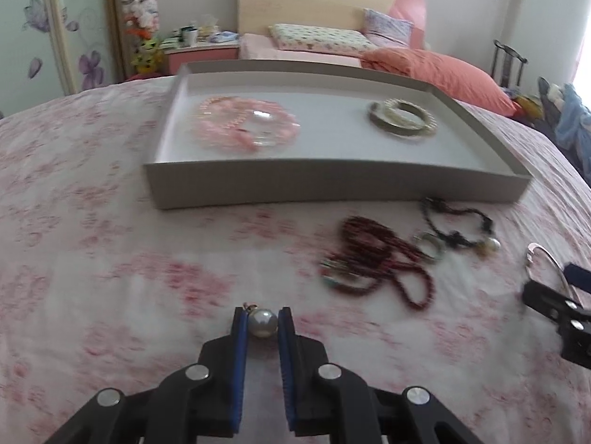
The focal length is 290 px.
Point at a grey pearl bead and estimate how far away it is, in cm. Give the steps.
Location: (262, 321)
Edges: (262, 308), (262, 338)
Span in pixels = 338 - 308 = 30 px
Actual span: about 1.3 cm
Distance = focal length * actual span / span in pixels = 290 * 1.3 / 30 = 12.6 cm
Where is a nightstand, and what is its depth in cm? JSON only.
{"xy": [228, 50], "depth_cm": 149.6}
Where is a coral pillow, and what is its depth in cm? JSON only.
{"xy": [461, 80], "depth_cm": 88.7}
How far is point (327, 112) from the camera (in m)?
0.262
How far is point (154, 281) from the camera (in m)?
0.139
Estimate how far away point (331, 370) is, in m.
0.075
